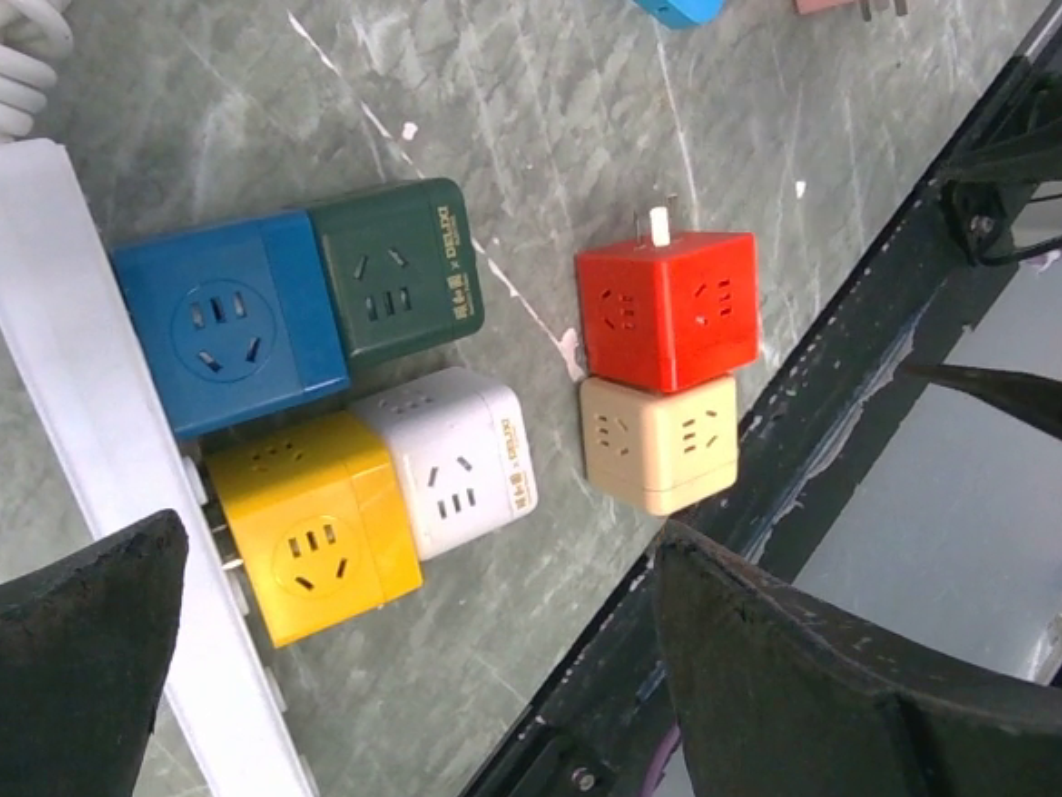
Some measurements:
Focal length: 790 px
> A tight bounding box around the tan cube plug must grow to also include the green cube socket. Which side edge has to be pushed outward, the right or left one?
Left
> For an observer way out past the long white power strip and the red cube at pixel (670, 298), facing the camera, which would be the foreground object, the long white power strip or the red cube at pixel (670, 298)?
The red cube
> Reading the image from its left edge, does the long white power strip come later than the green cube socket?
No
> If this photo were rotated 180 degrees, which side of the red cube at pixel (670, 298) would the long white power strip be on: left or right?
Right
